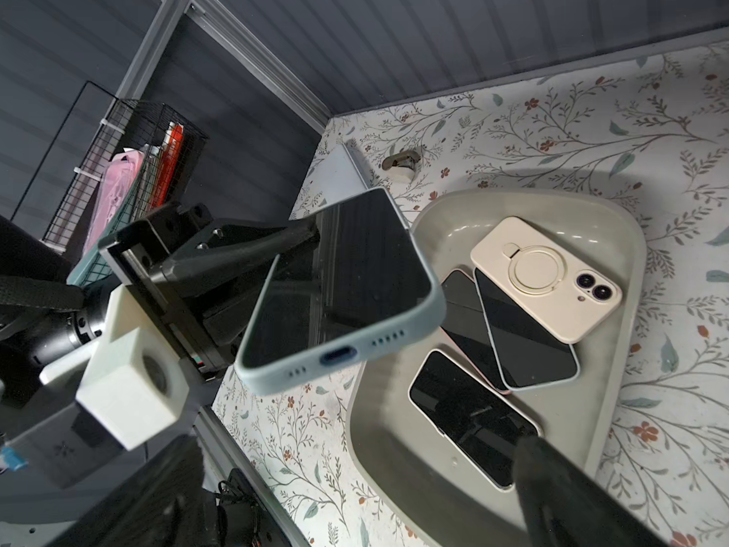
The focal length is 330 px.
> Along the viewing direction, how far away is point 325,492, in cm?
49.7 centimeters
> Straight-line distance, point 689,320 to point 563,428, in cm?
14.5 centimeters
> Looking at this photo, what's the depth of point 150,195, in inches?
19.9 inches
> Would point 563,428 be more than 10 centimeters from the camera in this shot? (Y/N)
Y
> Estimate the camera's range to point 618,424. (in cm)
31.3 centimeters
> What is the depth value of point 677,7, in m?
0.362 meters
